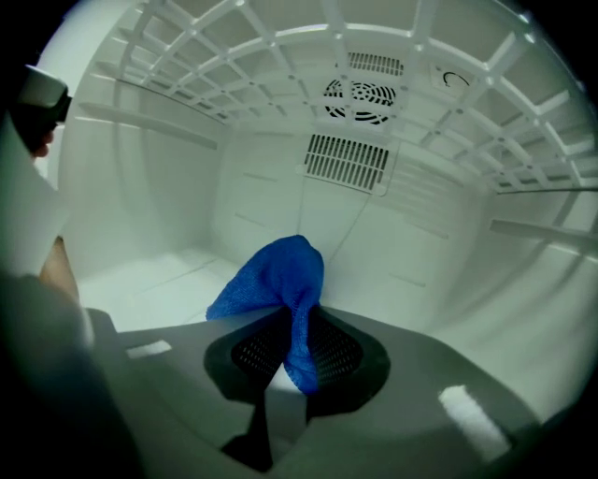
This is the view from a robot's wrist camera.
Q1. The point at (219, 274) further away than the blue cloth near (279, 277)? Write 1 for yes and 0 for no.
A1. 1

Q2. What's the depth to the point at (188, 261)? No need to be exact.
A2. That's 16 cm.

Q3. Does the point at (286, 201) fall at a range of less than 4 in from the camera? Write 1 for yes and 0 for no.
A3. 0

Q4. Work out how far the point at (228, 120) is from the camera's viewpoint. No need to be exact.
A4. The depth is 15 cm.

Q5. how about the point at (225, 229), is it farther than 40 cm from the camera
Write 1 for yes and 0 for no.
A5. 0

